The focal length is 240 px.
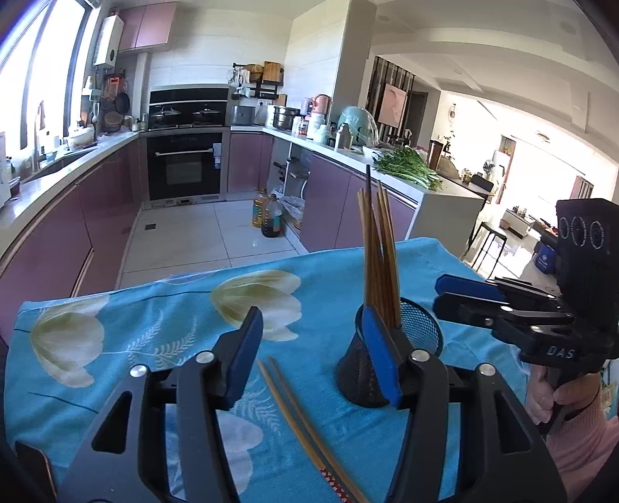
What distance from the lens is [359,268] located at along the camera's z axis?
1.337ft

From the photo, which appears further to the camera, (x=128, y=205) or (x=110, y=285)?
(x=128, y=205)

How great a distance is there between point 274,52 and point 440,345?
3.094 meters

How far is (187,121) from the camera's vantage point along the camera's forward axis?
71.99 inches

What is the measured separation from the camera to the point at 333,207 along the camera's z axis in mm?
1252

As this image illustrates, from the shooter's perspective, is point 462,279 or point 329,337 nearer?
point 462,279

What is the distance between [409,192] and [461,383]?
2.633 feet

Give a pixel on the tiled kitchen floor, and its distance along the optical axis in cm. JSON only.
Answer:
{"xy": [186, 240], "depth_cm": 164.3}

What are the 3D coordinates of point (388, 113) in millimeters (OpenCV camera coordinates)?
(1208, -2171, 3177)

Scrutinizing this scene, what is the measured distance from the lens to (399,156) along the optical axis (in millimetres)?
889

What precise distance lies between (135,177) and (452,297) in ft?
7.722

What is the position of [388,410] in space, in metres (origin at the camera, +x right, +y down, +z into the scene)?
(0.083, 0.172, 0.206)

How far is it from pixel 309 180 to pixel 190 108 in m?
1.594

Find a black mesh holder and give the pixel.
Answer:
(422, 333)

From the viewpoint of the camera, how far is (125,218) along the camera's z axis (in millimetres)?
1355

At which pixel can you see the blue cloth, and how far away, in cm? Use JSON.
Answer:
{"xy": [155, 321], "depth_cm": 23.4}

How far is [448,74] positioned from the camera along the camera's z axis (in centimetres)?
268.2

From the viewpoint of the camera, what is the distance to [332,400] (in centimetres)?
21.2

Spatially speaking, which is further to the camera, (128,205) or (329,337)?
(128,205)

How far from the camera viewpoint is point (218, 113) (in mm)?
1964
